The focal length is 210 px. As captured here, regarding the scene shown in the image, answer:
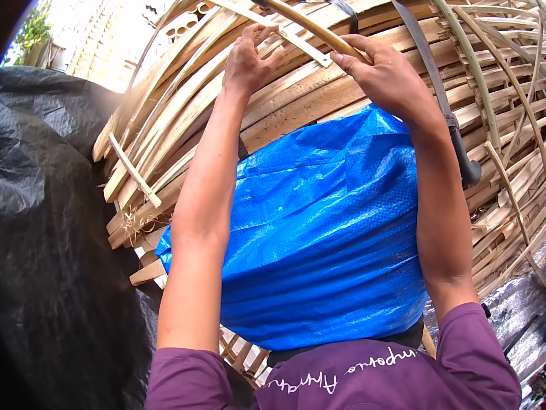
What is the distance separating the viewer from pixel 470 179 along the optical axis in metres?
0.249

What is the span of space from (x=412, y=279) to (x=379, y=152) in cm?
21.0

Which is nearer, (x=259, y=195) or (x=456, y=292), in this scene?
(x=456, y=292)

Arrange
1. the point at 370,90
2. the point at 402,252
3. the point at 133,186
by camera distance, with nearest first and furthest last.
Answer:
the point at 370,90, the point at 402,252, the point at 133,186

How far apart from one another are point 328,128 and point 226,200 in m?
0.191

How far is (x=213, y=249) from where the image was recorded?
0.758 ft

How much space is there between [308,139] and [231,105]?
0.455 ft

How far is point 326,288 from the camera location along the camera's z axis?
1.012 feet

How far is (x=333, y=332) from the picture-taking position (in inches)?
12.95

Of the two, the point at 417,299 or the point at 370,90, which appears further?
the point at 417,299

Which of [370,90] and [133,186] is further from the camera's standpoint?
[133,186]

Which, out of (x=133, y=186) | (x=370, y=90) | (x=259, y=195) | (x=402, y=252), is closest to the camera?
(x=370, y=90)

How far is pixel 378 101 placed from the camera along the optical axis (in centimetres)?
16.9

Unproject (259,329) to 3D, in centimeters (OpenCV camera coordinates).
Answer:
(-3.6, 26.4, 39.6)

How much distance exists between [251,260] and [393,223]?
0.208 m

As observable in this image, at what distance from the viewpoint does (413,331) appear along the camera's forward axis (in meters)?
0.336

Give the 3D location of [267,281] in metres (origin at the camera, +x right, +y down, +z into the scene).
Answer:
(-0.011, 0.120, 0.321)

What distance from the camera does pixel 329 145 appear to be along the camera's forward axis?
1.074ft

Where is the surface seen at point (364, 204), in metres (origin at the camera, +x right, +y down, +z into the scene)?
(0.112, -0.001, 0.246)

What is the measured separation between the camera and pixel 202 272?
20.4cm

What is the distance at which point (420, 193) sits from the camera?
199mm

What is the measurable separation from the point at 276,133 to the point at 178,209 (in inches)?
8.93

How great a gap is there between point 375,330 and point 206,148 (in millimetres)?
397
